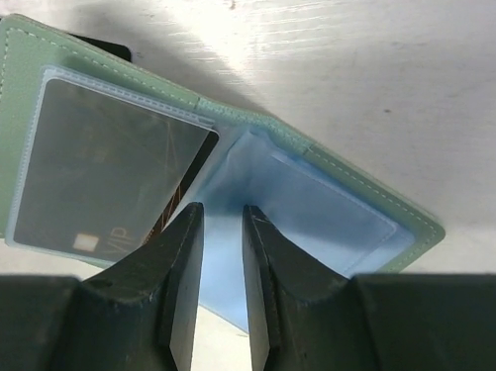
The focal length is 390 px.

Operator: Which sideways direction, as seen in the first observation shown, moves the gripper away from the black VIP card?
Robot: Right
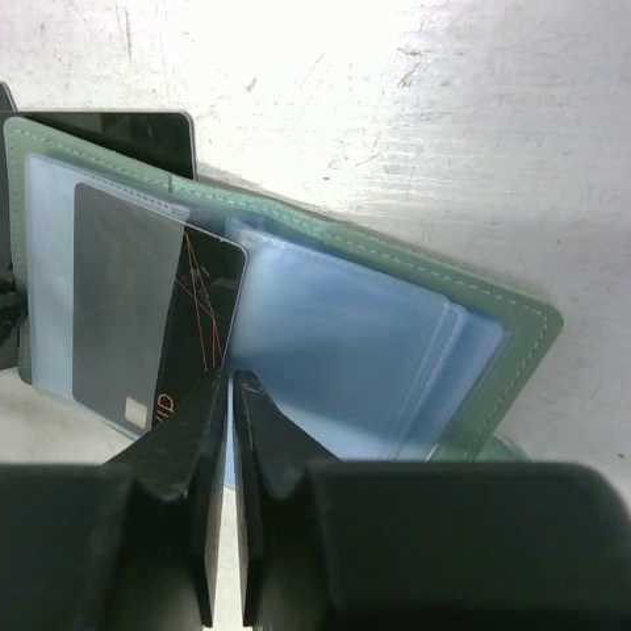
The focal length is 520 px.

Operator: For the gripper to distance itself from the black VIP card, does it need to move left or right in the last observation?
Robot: Right
